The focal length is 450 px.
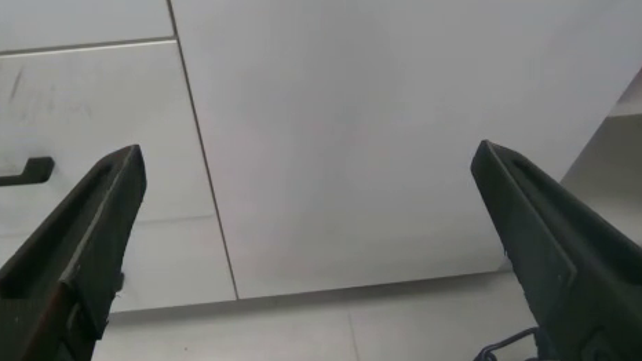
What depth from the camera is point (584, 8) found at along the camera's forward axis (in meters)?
0.372

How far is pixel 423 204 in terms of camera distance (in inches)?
21.46

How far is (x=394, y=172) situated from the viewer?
0.486 m

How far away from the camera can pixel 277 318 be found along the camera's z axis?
748 millimetres

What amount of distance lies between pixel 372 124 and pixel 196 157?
16.6 cm

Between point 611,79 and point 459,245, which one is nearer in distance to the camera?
point 611,79

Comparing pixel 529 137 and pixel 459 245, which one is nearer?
pixel 529 137

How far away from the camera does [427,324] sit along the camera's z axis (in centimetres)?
76.7

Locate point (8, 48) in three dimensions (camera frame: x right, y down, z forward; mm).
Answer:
(-219, -93, 294)

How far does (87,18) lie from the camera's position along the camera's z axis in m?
0.290

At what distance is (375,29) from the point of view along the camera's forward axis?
34.4cm

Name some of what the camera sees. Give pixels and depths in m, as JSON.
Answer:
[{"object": "drawer", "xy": [3, 90], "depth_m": 0.317}, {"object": "flat white door", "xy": [391, 105], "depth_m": 0.409}]

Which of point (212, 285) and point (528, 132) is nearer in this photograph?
point (528, 132)

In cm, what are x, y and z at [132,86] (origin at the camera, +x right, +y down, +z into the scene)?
(-14.7, -7.3, 33.7)

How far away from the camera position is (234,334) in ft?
2.383

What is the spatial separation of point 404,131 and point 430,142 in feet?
0.121

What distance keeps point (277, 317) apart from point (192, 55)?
53.2 centimetres

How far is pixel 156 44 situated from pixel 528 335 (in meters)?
0.736
